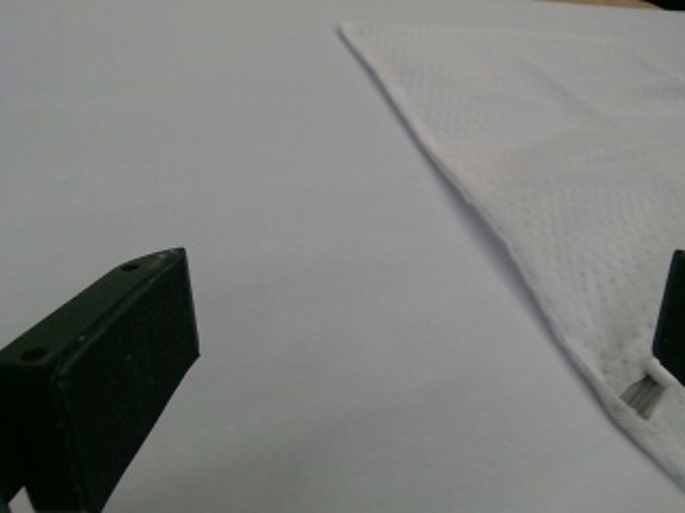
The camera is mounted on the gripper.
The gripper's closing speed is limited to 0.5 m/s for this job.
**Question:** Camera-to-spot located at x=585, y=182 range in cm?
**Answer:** 25.6 cm

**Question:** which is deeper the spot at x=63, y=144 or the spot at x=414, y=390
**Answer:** the spot at x=63, y=144

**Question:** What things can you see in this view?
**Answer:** Two dark gripper jaws, a white textured piece of fabric and a plain pale surface are in view.

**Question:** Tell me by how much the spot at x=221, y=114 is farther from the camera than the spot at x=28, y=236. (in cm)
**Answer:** 6.9 cm

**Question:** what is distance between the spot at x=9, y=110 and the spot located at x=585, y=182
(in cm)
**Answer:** 30.1 cm

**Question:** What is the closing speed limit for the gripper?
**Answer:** 0.5 m/s

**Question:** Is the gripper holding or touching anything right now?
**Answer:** The gripper's jaws are open with nothing held between them, though the right one is over or against the edge of something.

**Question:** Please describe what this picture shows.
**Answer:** A close view from a gripper shows its two dark jaws spread apart above a pale surface, with a white textured fabric lying flat on the right.

